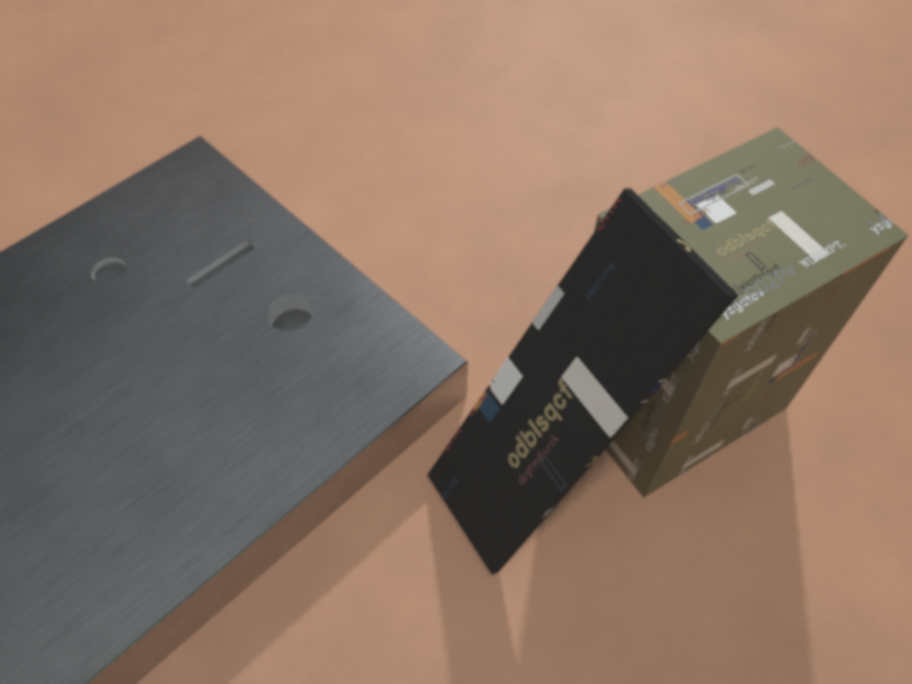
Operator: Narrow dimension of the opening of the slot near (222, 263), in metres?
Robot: 0.006
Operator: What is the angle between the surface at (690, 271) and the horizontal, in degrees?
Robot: 59
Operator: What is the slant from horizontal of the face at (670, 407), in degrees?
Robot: 90
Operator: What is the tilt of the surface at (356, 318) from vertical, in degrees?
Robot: 90
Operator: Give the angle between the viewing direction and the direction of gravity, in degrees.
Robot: 34
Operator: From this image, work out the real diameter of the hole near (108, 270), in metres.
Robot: 0.013
